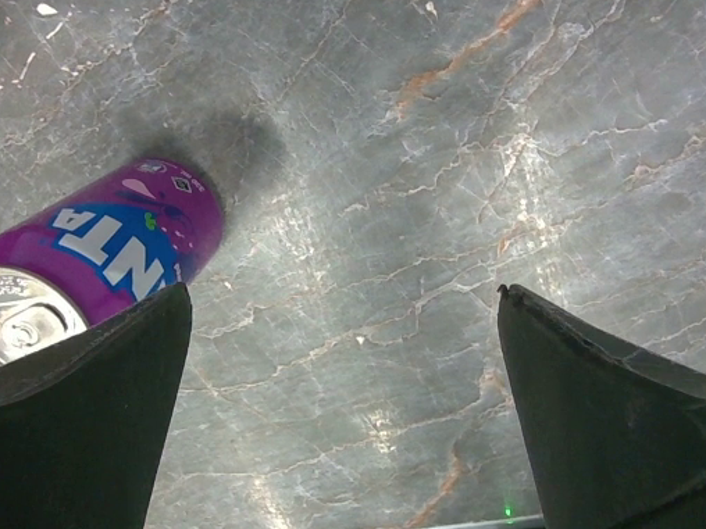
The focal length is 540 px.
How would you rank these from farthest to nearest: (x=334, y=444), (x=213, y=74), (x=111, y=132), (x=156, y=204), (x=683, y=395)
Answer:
(x=334, y=444) > (x=111, y=132) > (x=213, y=74) > (x=156, y=204) > (x=683, y=395)

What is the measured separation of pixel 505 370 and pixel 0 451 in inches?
10.47

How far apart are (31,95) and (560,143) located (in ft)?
0.853

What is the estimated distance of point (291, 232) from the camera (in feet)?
0.926

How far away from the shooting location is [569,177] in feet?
0.814

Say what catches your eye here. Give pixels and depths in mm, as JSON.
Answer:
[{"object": "purple can", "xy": [78, 279], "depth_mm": 181}]

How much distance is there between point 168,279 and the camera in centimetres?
22.0

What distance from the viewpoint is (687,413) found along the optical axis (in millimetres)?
66

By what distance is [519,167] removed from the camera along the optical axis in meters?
0.249

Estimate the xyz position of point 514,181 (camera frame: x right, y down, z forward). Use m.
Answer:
(0.076, -0.039, 0.253)

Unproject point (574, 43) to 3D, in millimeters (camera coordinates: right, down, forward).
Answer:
(93, -92, 222)

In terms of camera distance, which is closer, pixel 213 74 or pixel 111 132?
pixel 213 74

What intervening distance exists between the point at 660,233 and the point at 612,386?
0.202m

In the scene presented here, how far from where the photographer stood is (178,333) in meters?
0.140

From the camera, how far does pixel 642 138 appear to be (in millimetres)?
235

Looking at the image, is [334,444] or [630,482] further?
[334,444]

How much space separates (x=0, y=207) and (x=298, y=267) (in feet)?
0.571

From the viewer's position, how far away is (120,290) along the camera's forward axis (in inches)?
7.55
